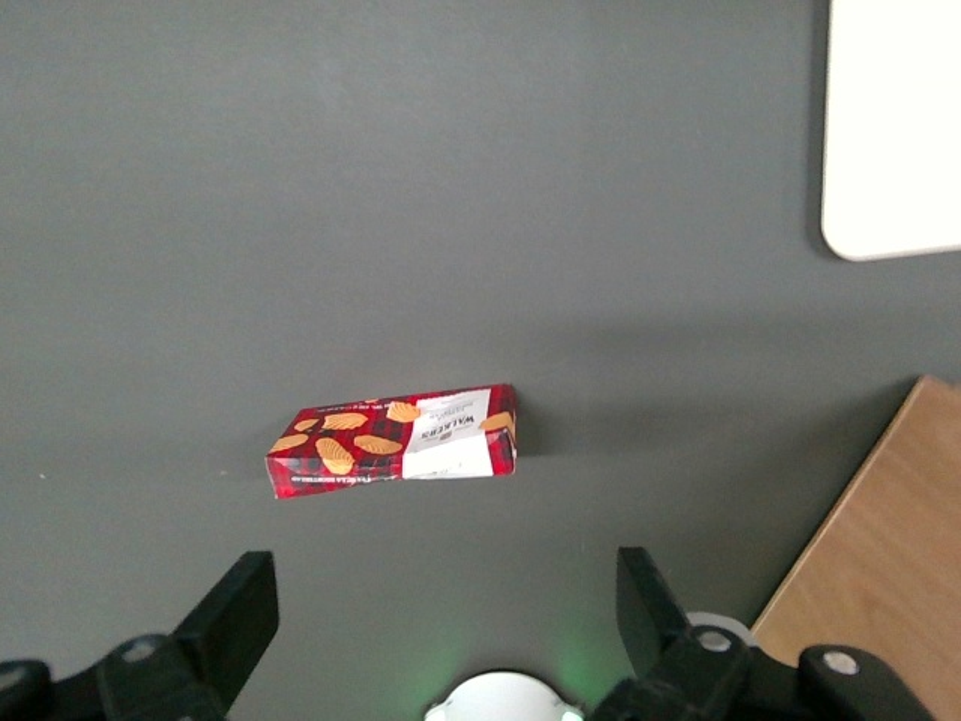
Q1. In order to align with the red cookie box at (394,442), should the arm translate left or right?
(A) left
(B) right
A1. (A) left

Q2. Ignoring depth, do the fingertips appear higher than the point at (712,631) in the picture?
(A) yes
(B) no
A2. (A) yes

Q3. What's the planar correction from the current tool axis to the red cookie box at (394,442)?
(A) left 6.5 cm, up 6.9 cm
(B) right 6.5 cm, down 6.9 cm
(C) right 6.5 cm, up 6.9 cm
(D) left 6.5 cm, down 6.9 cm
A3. (D) left 6.5 cm, down 6.9 cm

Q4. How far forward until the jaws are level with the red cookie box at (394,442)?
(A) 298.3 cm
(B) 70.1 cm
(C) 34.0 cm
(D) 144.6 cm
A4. (C) 34.0 cm

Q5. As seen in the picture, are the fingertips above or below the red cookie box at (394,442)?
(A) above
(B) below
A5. (B) below

